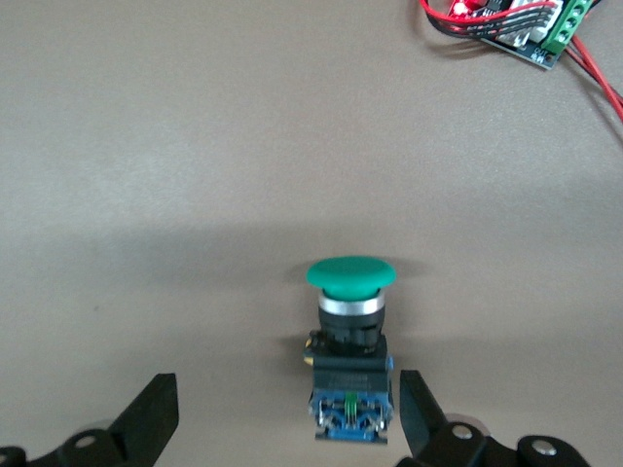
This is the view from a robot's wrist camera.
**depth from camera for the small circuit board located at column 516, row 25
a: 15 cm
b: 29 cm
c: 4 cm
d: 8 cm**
a

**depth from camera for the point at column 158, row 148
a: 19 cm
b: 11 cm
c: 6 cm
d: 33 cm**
a

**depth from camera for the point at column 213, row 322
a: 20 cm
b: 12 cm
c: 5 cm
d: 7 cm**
a

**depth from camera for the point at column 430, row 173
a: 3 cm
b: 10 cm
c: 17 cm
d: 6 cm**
c

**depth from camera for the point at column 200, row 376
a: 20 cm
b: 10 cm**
a

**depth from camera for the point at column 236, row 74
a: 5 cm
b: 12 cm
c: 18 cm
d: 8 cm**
c

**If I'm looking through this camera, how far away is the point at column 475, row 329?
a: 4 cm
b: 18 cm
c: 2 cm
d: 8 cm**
b

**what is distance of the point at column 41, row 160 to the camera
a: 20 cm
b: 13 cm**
a

